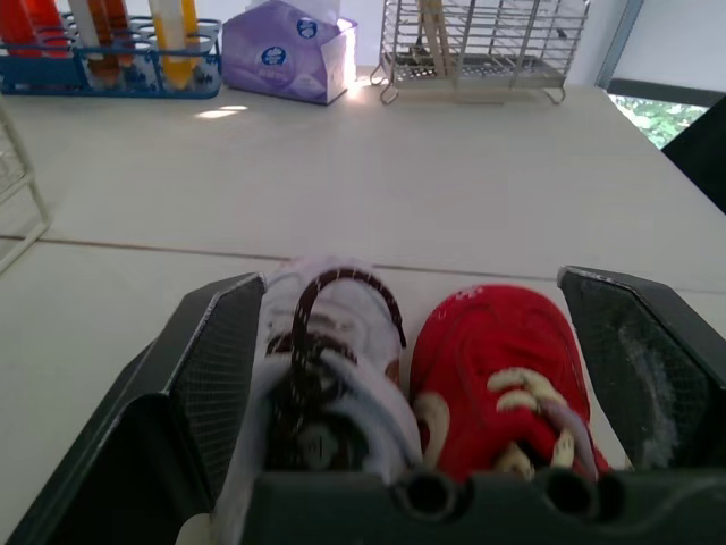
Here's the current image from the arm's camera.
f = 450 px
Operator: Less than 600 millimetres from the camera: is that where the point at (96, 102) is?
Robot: Yes
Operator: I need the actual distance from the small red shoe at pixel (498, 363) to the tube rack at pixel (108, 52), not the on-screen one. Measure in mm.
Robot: 460 millimetres
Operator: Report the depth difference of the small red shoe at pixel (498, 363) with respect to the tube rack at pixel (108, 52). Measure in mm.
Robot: -260 millimetres
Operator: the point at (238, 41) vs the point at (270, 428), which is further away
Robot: The point at (238, 41)
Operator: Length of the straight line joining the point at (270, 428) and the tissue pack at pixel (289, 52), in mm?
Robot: 412 millimetres
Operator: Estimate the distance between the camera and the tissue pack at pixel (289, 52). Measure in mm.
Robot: 429 millimetres
